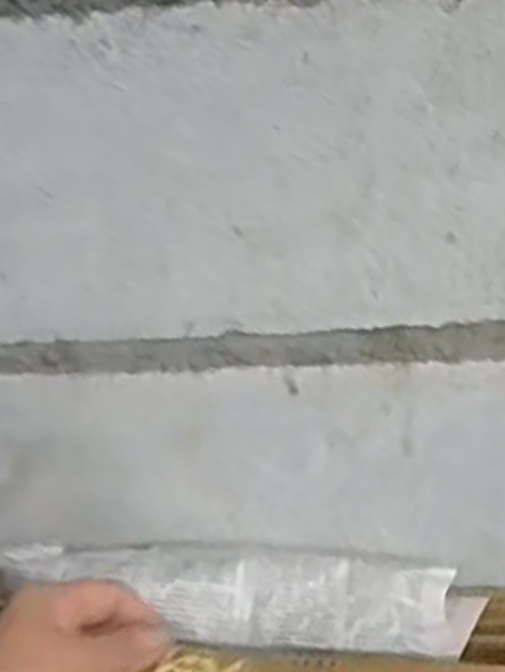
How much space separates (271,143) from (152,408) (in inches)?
7.68

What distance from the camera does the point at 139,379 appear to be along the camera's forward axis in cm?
68.7

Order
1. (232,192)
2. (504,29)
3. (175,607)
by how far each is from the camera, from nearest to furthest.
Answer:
(504,29)
(232,192)
(175,607)

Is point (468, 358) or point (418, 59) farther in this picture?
point (468, 358)

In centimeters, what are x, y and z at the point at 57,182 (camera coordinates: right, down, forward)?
(-10.9, -8.6, 62.3)

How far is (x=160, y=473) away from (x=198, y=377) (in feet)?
0.263

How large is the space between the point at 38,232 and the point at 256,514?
23.9cm

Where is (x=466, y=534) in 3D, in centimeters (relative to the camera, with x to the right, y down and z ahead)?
(14.9, 13.8, 72.6)

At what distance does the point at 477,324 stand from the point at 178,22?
242mm

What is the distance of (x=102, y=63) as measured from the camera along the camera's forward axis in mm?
588

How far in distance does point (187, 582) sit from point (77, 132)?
284mm

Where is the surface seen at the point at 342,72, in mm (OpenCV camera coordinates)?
(49, -140, 576)

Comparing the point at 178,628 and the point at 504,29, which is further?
the point at 178,628

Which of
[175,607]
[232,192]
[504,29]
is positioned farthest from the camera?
[175,607]

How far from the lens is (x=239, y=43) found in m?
0.574

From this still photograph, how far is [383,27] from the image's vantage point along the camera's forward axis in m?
0.562

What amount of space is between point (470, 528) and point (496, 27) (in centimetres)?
33.8

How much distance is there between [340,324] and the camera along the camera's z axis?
647 millimetres

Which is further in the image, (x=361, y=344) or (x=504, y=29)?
(x=361, y=344)

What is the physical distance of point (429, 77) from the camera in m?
0.572

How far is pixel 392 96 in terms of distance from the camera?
57.9 centimetres

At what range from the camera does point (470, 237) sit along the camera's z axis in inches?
24.08

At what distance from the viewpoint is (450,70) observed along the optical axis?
56.9 centimetres
